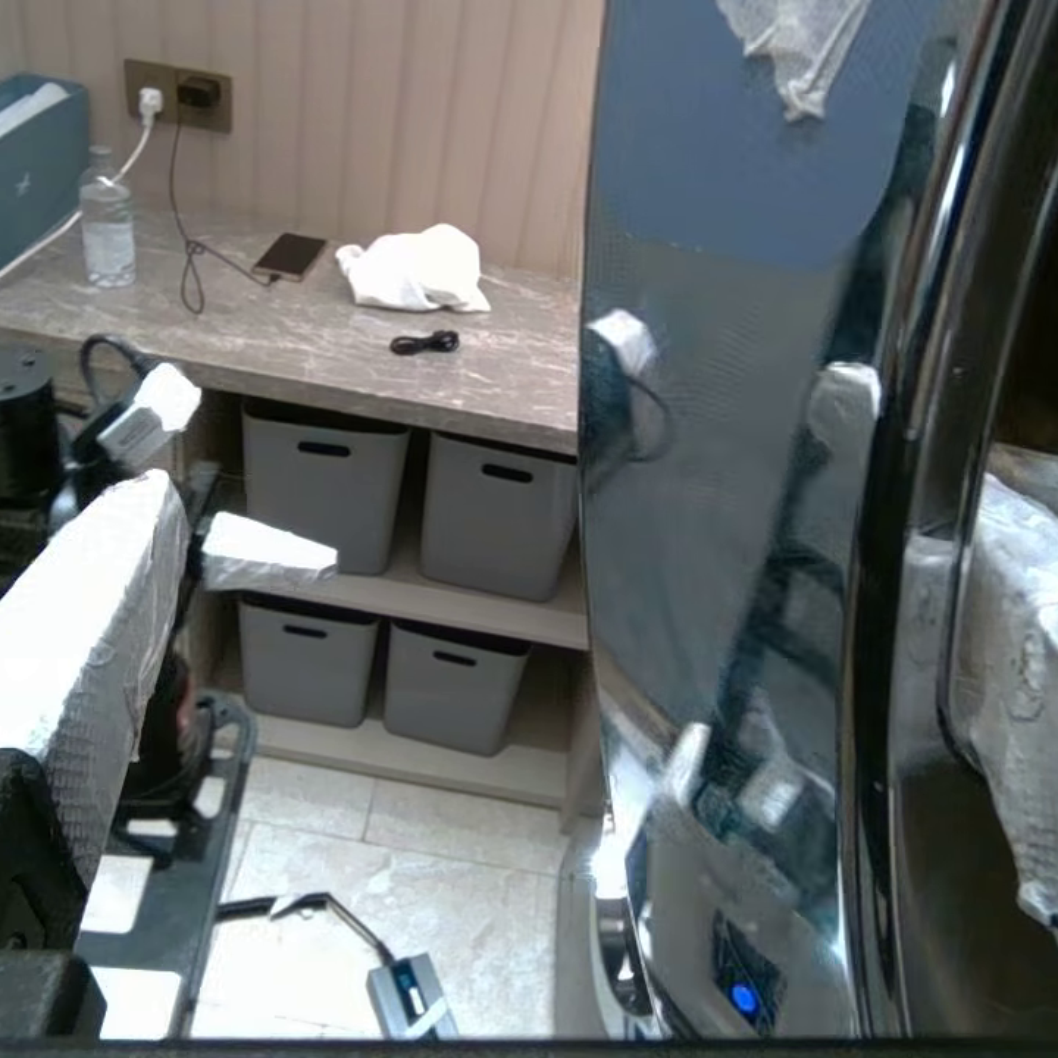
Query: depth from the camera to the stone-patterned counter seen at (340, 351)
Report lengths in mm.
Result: roughly 1322 mm
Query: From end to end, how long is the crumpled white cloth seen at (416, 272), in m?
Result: roughly 0.21 m
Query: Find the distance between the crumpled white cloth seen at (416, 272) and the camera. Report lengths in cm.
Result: roughly 145 cm
